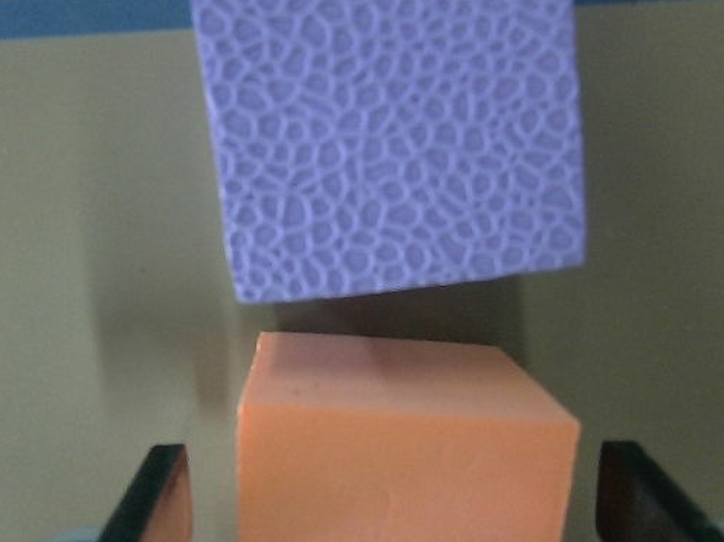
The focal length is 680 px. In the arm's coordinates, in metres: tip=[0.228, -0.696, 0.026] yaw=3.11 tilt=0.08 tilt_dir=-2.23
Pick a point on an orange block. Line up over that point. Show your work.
Orange block: pixel (405, 465)
Spot straight below the gripper: (393, 457)
Offset right in the picture ≈ -0.001 m
Offset up in the picture ≈ 0.014 m
Picture right, in the arm's axes = (cos(yaw), sin(yaw)) = (cos(3.11), sin(3.11)) = (-1.000, 0.032)
Picture up, in the arm's axes = (-sin(yaw), cos(yaw)) = (-0.032, -1.000)
Move = offset right × picture right + offset up × picture up = -0.001 × (-1.000, 0.032) + 0.014 × (-0.032, -1.000) = (0.001, -0.014) m
Goal = tip + move = (0.228, -0.696) + (0.001, -0.014) = (0.229, -0.710) m
Distance to move = √(0.001² + (-0.014)²) = 0.014 m
Lined up before the move (within 0.02 m)? 0.014 < 0.02, so yes
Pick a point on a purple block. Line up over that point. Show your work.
Purple block: pixel (392, 83)
Spot straight below the gripper: (393, 457)
Offset right in the picture ≈ -0.003 m
Offset up in the picture ≈ 0.078 m
Picture right, in the arm's axes = (cos(yaw), sin(yaw)) = (cos(3.11), sin(3.11)) = (-1.000, 0.032)
Picture up, in the arm's axes = (-sin(yaw), cos(yaw)) = (-0.032, -1.000)
Move = offset right × picture right + offset up × picture up = -0.003 × (-1.000, 0.032) + 0.078 × (-0.032, -1.000) = (0.001, -0.078) m
Goal = tip + move = (0.228, -0.696) + (0.001, -0.078) = (0.229, -0.774) m
Distance to move = √(0.001² + (-0.078)²) = 0.078 m
Lined up before the move (within 0.02 m)? 0.078 ≥ 0.02, so no
